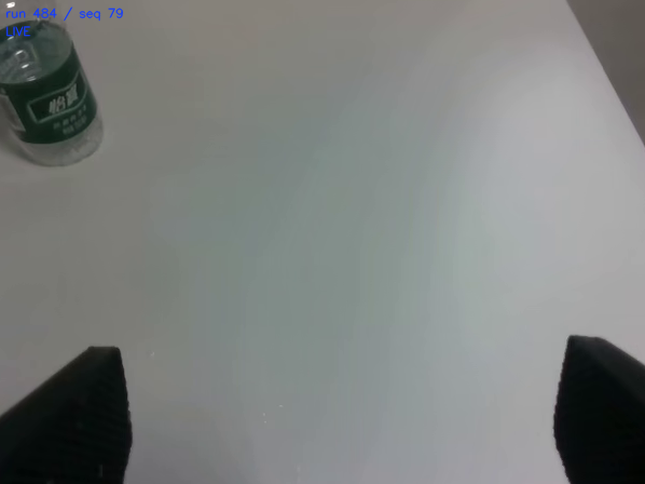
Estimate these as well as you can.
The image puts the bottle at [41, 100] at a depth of 38.3 centimeters.
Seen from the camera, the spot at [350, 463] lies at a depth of 31.8 centimeters.
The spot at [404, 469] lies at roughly 31.7 centimeters from the camera.
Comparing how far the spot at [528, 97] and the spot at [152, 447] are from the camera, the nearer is the spot at [152, 447].
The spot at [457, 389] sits 34.3 centimeters from the camera.
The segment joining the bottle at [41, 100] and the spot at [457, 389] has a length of 28.3 centimeters.
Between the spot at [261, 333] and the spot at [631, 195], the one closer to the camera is the spot at [261, 333].
